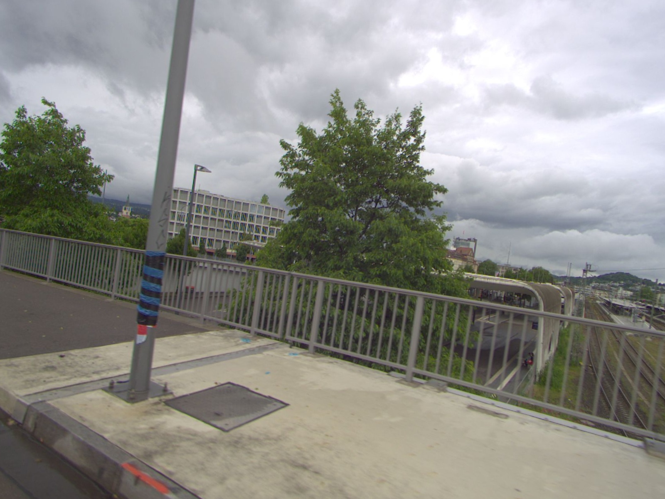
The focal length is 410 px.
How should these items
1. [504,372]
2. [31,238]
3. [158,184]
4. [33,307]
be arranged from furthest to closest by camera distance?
1. [504,372]
2. [31,238]
3. [33,307]
4. [158,184]

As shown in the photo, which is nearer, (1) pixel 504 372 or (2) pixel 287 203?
(2) pixel 287 203

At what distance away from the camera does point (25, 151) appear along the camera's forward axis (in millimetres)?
12069

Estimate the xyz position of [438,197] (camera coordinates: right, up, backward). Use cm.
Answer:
(272, 129, -1054)

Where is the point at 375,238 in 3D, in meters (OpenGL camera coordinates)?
(1.13, 0.27, -10.67)

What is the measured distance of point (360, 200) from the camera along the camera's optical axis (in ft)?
34.8

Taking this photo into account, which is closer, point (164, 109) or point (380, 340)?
point (164, 109)

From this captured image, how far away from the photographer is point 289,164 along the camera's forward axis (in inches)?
401

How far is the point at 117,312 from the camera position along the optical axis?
6.71 m

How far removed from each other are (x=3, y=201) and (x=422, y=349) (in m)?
13.2

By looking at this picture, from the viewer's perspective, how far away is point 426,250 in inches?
358

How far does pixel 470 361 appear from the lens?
37.4m

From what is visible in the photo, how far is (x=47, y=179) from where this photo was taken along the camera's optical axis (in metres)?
12.0

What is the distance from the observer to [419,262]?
30.9ft

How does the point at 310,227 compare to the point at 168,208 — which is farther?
the point at 310,227

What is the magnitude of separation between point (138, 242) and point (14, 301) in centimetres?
3990

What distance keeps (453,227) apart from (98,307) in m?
10.4

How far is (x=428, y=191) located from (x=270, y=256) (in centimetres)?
466

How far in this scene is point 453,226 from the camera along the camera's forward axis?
44.2 ft

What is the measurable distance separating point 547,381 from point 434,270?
29.5 meters

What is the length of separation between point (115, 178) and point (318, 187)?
26.9 feet

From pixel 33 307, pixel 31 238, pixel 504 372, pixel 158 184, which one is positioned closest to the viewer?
pixel 158 184

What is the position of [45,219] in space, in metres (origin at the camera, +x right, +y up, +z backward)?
(-8.03, 0.79, -11.55)
